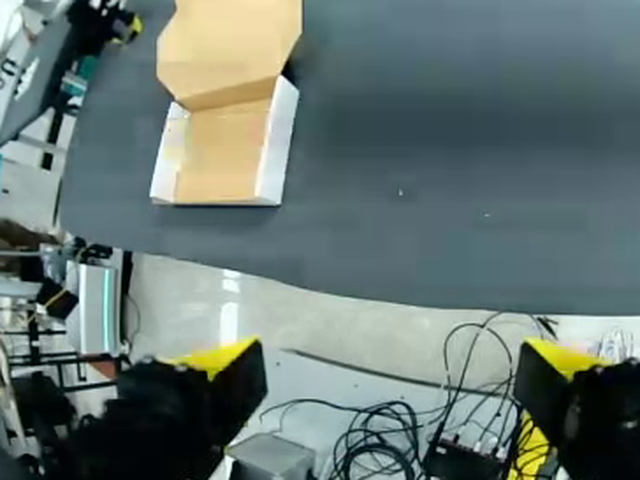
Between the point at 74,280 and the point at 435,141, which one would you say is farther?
the point at 74,280

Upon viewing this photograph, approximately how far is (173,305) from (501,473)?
145.5 cm

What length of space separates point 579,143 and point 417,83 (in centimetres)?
17.8

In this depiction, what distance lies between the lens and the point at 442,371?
1.003 meters

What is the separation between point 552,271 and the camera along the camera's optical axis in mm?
276

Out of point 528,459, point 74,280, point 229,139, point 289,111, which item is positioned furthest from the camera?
point 74,280

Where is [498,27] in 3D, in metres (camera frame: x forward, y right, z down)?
(0.313, 0.185, -0.228)

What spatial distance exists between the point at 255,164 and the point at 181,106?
0.174 meters

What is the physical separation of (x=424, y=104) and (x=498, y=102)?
0.250 ft

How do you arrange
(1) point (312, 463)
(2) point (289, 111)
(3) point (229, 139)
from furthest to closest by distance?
(1) point (312, 463) > (3) point (229, 139) > (2) point (289, 111)

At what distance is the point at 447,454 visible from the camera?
871mm

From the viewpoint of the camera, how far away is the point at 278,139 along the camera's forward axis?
1.316 ft

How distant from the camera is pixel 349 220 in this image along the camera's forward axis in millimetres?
374

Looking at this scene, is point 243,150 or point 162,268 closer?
point 243,150

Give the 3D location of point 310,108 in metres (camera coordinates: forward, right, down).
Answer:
(0.412, -0.014, -0.153)

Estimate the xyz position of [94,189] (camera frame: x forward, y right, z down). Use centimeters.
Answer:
(65.3, -47.2, -8.9)

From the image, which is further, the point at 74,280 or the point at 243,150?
the point at 74,280

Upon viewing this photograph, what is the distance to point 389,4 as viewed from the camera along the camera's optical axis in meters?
0.379

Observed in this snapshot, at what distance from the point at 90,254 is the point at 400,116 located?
75.27 inches

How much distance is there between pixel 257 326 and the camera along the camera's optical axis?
1349mm

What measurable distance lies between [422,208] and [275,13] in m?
0.278

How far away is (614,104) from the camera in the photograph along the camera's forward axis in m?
0.251

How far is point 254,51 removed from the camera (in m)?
0.391
